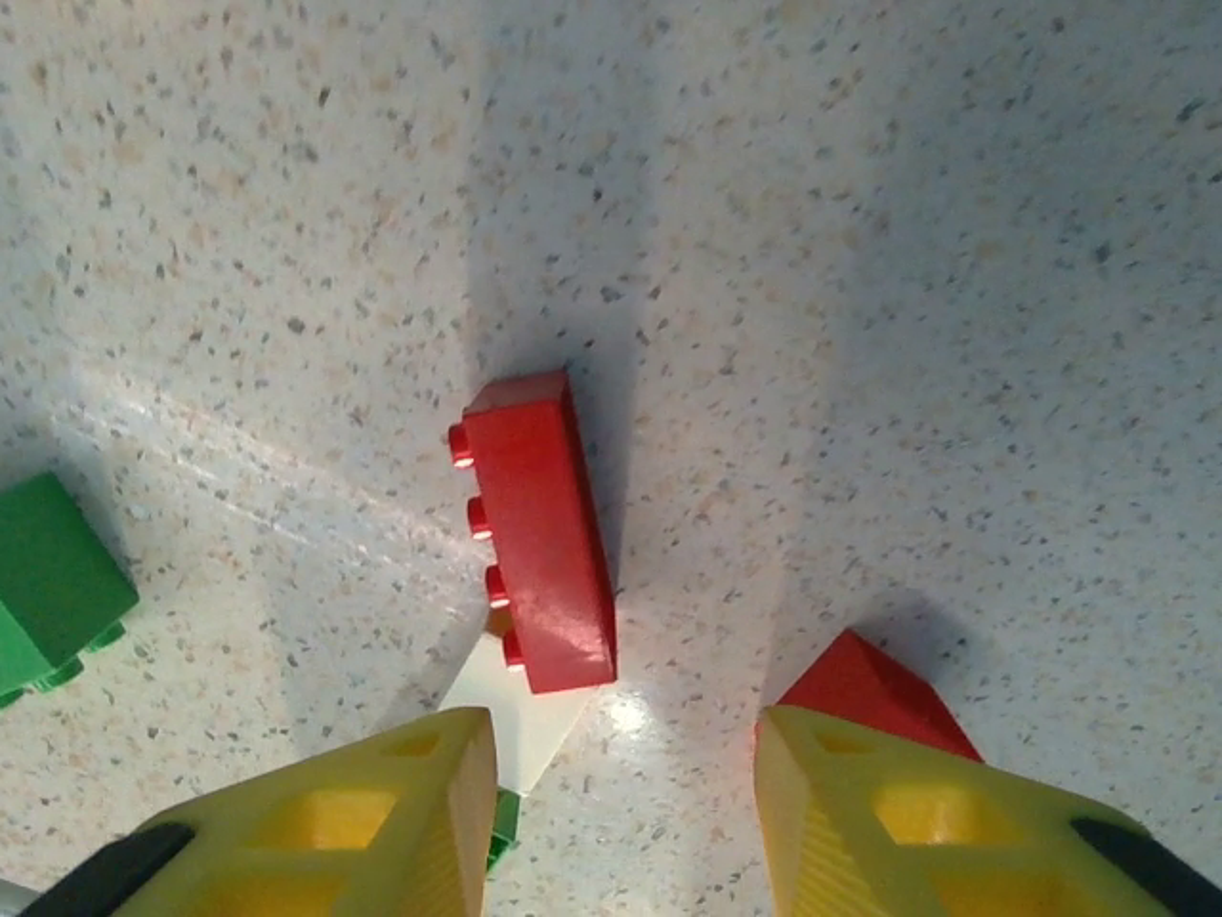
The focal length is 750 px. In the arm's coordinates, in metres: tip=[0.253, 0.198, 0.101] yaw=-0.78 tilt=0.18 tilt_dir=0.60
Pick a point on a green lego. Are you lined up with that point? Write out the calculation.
Green lego: at (65, 593)
Going straight down, the gripper lands at: (609, 504)
Gap right in the picture: about -0.125 m
Gap up in the picture: about -0.013 m
Picture right, in the arm's axes = (cos(yaw), sin(yaw)) = (cos(-0.78), sin(-0.78)) = (0.711, -0.703)
Picture up, in the arm's axes = (-sin(yaw), cos(yaw)) = (0.703, 0.711)
Move = gap right * picture right + gap up * picture up = -0.125 * (0.711, -0.703) + (-0.013) * (0.703, 0.711) = (-0.098, 0.079) m
Goal = tip + move = (0.253, 0.198) + (-0.098, 0.079) = (0.155, 0.277) m
Distance to move = sqrt((-0.098)^2 + 0.079^2) = 0.126 m
Lined up (within 0.02 m)? 0.126 >= 0.02, so no
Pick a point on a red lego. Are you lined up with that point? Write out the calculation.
Red lego: at (520, 438)
Going straight down, the gripper lands at: (609, 504)
Gap right in the picture: about -0.018 m
Gap up in the picture: about 0.023 m
Picture right, in the arm's axes = (cos(yaw), sin(yaw)) = (cos(-0.78), sin(-0.78)) = (0.711, -0.703)
Picture up, in the arm's axes = (-sin(yaw), cos(yaw)) = (0.703, 0.711)
Move = gap right * picture right + gap up * picture up = -0.018 * (0.711, -0.703) + 0.023 * (0.703, 0.711) = (0.003, 0.029) m
Goal = tip + move = (0.253, 0.198) + (0.003, 0.029) = (0.256, 0.227) m
Distance to move = sqrt(0.003^2 + 0.029^2) = 0.029 m
Lined up (within 0.02 m)? 0.029 >= 0.02, so no
